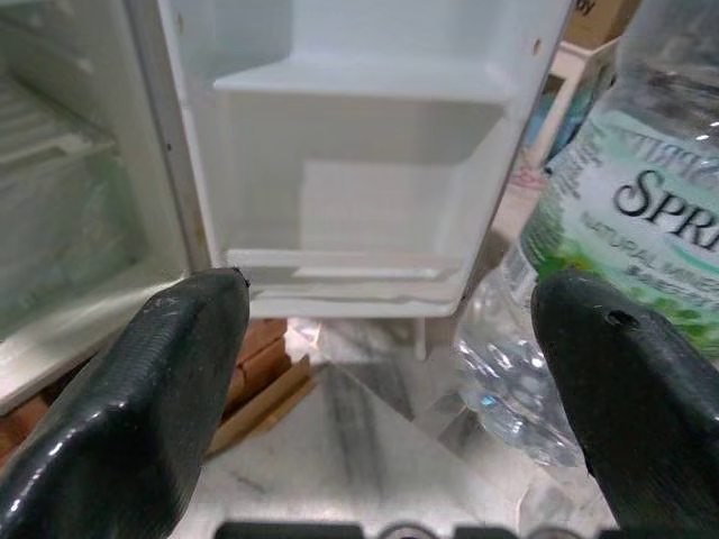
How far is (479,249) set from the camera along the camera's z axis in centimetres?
62.9

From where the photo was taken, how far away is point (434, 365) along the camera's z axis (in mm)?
996

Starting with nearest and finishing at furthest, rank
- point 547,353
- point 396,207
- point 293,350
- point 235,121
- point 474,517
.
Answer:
point 547,353 < point 235,121 < point 396,207 < point 474,517 < point 293,350

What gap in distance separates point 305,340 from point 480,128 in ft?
2.056

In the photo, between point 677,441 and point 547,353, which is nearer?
point 677,441

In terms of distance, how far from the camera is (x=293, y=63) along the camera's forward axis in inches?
19.22

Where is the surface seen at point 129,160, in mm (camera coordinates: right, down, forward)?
(-325, -153, 630)

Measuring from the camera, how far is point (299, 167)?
0.601 metres

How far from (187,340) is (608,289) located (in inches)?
2.96

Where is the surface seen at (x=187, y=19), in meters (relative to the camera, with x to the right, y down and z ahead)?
(-0.160, -0.229, 0.410)

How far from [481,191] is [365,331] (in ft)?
1.781

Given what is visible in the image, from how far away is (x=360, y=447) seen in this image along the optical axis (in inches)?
33.90

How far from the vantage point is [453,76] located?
50.1 cm

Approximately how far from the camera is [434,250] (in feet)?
2.383

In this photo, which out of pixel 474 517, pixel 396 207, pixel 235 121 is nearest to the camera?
pixel 235 121

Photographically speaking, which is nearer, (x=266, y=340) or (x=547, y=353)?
(x=547, y=353)

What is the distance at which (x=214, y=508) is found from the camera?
769 millimetres

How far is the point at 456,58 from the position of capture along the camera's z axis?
50.1 centimetres

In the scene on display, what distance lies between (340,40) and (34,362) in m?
0.606

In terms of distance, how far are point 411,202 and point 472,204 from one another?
92mm

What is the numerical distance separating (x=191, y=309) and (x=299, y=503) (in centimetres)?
82.5

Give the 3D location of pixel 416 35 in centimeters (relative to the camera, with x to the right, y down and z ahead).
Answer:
(5.8, -25.1, 48.3)

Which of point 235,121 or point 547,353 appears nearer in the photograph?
point 547,353
